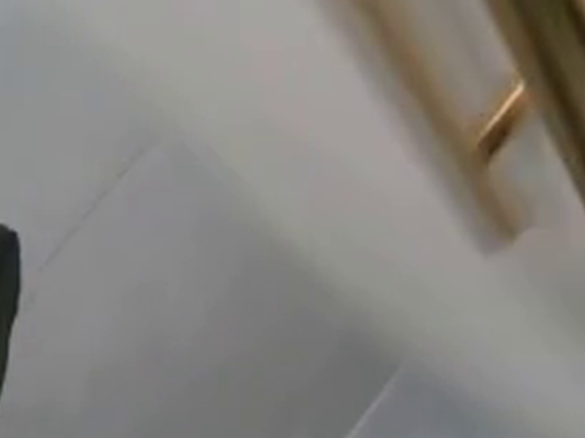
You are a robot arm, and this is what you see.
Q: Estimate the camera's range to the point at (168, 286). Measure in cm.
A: 65 cm
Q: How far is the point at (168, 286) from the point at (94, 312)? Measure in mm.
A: 54 mm
